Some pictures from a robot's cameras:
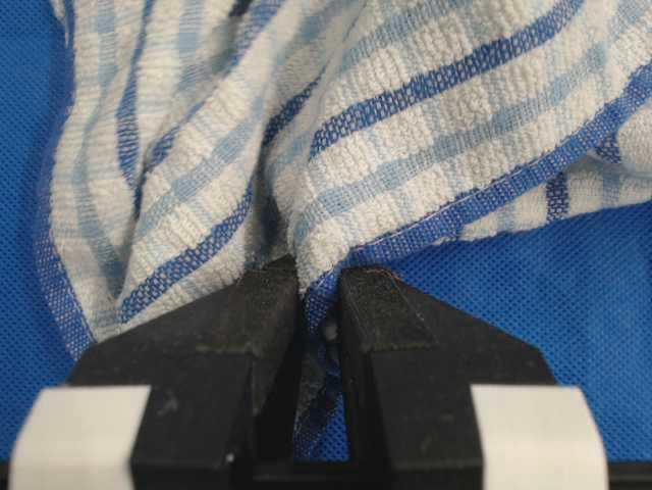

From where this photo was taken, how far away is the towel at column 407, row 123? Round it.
About 0.14 meters from the camera.
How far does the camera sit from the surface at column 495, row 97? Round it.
Estimated at 0.14 meters.
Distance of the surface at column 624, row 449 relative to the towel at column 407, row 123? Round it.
Around 0.10 meters.
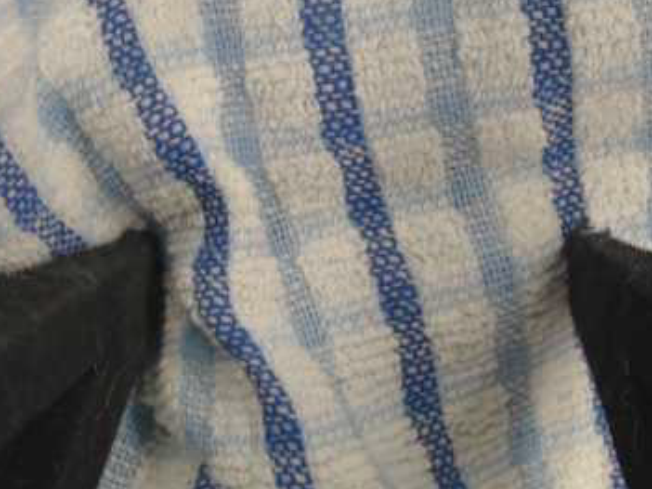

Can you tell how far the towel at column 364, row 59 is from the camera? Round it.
It's 0.15 meters away.
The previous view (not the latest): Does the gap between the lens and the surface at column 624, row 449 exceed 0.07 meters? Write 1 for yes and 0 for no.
1
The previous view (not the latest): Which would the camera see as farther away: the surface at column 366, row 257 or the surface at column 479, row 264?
The surface at column 479, row 264 lies farther out.
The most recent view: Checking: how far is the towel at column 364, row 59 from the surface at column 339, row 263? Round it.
roughly 0.03 meters
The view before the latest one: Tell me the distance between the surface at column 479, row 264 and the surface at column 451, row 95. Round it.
It comes to 0.05 meters.
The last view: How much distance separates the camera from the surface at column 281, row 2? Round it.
Roughly 0.13 meters from the viewpoint.
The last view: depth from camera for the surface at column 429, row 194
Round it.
About 0.14 meters from the camera.
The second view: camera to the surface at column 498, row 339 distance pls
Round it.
Depth: 0.16 meters.
